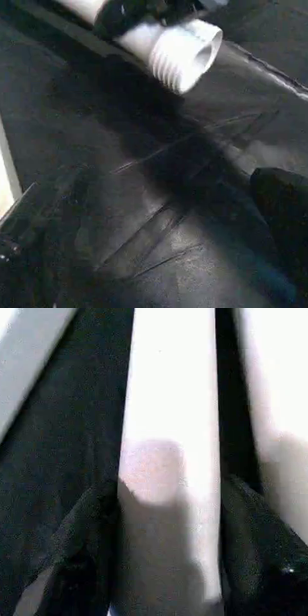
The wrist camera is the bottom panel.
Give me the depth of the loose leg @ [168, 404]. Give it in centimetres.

9.3 centimetres.

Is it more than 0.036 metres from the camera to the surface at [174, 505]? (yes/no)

Yes.

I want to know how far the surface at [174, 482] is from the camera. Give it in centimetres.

8.5 centimetres.

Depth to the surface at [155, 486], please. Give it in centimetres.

8.5 centimetres.

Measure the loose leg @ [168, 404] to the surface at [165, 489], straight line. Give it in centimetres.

3.1 centimetres.

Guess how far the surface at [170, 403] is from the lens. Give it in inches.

3.7 inches.

